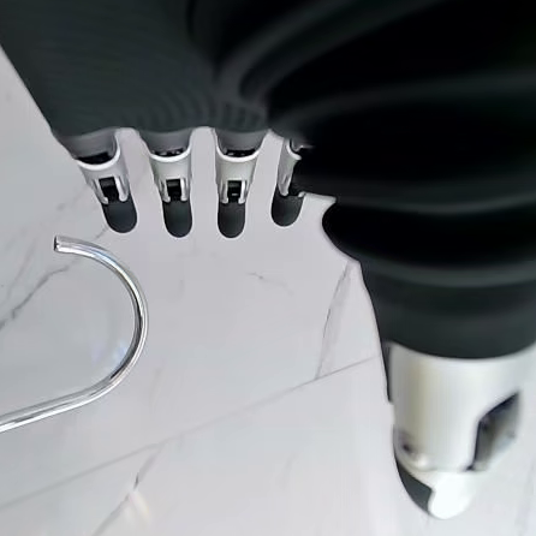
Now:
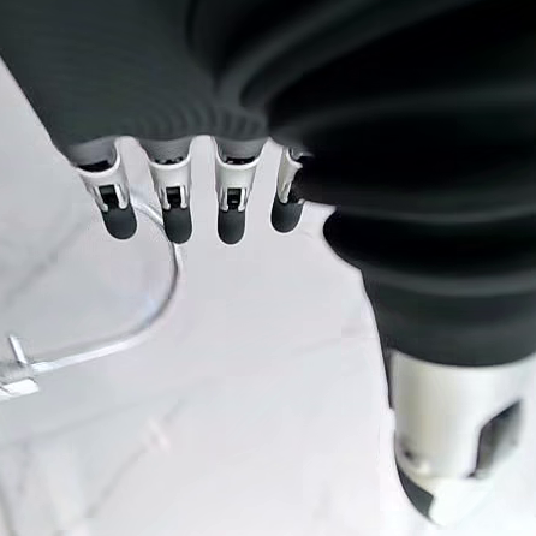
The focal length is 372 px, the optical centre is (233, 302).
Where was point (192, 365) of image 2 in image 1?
[165, 416]
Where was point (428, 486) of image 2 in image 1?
on the gripper
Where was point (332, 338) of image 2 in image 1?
[306, 378]
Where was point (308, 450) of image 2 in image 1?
[291, 498]
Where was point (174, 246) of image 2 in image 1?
[142, 295]
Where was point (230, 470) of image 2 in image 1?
[210, 528]
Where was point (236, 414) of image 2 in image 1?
[213, 465]
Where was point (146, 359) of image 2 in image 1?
[115, 413]
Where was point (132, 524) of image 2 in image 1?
out of view
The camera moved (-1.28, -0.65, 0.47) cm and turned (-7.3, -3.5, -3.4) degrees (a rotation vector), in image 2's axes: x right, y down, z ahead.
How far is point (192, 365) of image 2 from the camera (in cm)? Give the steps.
Match in image 1: (165, 416)
Lens distortion: small
Without the rotation = (165, 416) rotated by (7.3, 3.5, 3.4) degrees = (185, 362)
Shift in x = 185 − 192 = -7 px, too small to triangulate
Depth ≈ 65.1 cm
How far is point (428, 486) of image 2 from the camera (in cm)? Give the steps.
Match in image 1: it moves with the camera, so can't triangulate
Depth ≈ 9.9 cm
